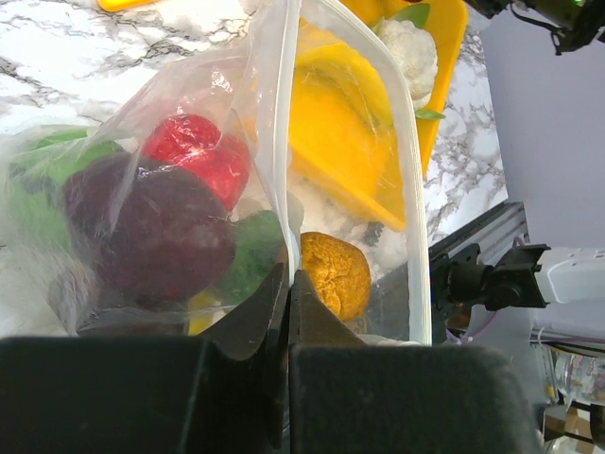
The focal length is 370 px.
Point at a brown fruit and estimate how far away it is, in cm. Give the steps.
Position in the image: (337, 267)
Opposite edges: (316, 232), (362, 312)
Span in pixels = sqrt((362 - 316)^2 + (312 - 232)^2) = 92 px
Actual span: about 5.3 cm
Depth = focal length * actual span / span in pixels = 370 * 5.3 / 92 = 21.3 cm
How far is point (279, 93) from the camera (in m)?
0.123
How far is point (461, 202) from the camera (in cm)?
64.2
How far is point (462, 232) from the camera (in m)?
0.641
